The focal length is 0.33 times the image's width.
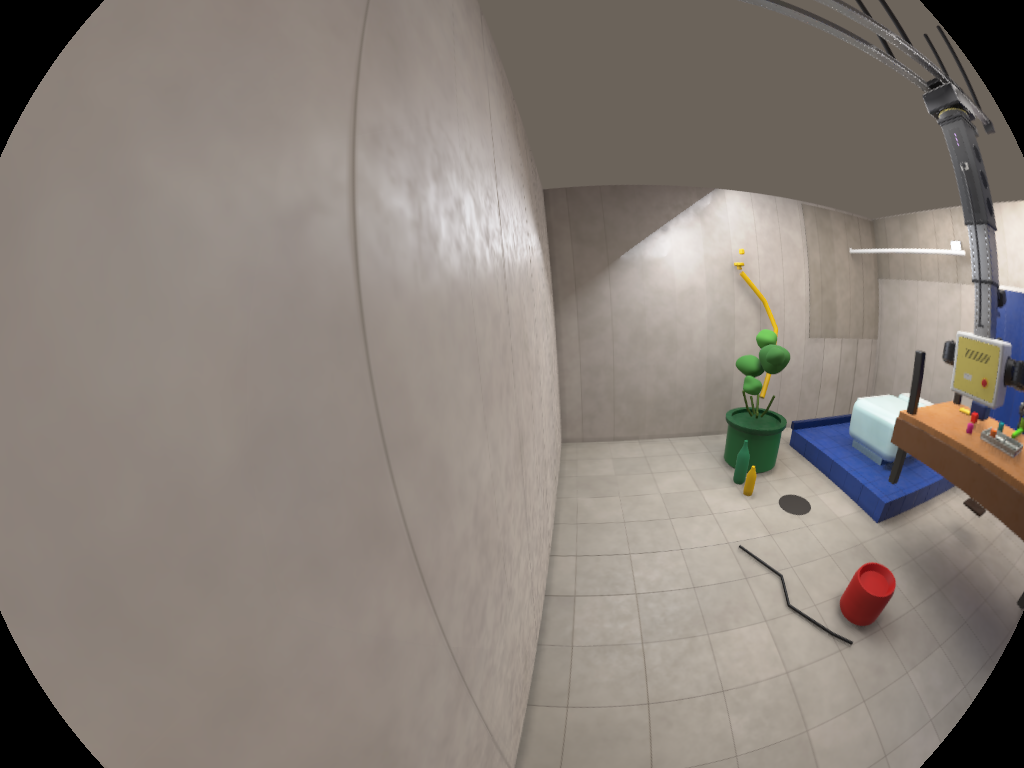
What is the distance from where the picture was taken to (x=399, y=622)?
24.0 centimetres

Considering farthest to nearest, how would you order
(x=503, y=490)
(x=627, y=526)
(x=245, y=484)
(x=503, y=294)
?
(x=627, y=526) → (x=503, y=294) → (x=503, y=490) → (x=245, y=484)

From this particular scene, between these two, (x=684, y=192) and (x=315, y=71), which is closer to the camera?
(x=315, y=71)

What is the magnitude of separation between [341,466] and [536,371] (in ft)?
3.820

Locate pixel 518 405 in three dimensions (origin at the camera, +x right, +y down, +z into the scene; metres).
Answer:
(0.017, 0.057, 0.898)

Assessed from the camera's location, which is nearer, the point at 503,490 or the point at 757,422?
the point at 503,490

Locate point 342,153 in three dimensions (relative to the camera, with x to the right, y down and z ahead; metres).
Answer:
(-0.128, -0.174, 0.191)

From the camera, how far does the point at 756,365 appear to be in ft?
6.750

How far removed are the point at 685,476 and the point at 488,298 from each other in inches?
91.61

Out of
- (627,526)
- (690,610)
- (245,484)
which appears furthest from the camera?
(627,526)

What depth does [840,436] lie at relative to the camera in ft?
6.507

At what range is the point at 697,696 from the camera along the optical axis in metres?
0.723

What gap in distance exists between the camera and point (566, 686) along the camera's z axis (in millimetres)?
908

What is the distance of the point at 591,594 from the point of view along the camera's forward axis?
1383 mm

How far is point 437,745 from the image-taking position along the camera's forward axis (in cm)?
23.7

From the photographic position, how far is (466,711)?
0.341 metres

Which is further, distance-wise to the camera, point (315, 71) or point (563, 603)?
point (563, 603)

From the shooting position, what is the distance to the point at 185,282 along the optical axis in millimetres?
92

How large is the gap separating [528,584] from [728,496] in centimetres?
175.4

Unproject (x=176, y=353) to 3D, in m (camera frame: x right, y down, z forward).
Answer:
(-0.140, -0.013, 0.091)

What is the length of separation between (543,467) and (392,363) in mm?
1279

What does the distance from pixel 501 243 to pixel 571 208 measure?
226.6cm

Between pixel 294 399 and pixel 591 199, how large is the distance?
3.003 meters
